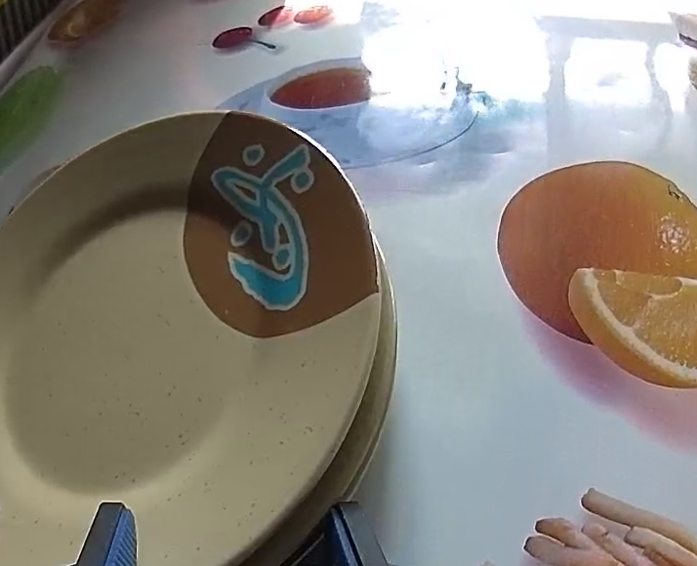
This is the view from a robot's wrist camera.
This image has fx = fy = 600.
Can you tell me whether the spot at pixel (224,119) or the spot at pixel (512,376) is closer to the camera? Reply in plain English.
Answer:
Going with the spot at pixel (512,376).
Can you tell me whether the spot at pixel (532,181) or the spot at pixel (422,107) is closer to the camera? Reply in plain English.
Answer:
Going with the spot at pixel (532,181).
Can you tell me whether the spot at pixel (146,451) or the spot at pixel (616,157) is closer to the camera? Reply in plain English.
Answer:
Going with the spot at pixel (146,451).
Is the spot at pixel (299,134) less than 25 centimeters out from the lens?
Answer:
yes
